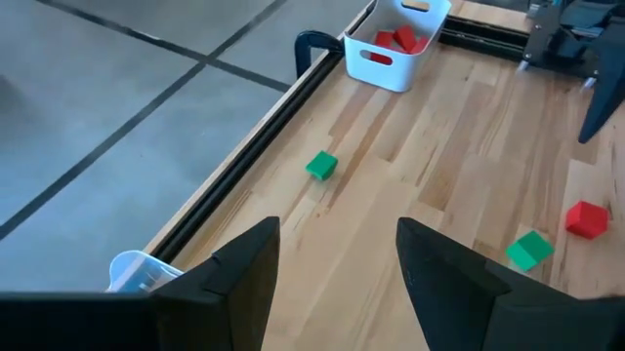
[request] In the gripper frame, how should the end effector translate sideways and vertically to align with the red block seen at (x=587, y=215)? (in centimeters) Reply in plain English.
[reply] To line the gripper up with the red block seen at (x=587, y=215) in its own frame, it should move 31.7 cm right and 11.5 cm down.
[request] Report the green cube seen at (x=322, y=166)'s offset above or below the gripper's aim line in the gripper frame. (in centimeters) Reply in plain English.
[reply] The gripper's vertical error to the green cube seen at (x=322, y=166), expressed in its own frame, is 8.2 cm down.
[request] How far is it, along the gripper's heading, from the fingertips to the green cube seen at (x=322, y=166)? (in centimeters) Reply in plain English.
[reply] The green cube seen at (x=322, y=166) lies ahead of the gripper tips, along the gripper axis, by 33.3 cm.
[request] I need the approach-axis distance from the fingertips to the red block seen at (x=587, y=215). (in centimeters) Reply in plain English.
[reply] Projected onto the approach axis, the distance from the fingertips to the red block seen at (x=587, y=215) comes to 24.3 cm.
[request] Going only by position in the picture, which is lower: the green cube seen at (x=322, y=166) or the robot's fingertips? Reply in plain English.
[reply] The robot's fingertips are lower in the picture.
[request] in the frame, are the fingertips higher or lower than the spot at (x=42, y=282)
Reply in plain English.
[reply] The fingertips are higher in the frame.
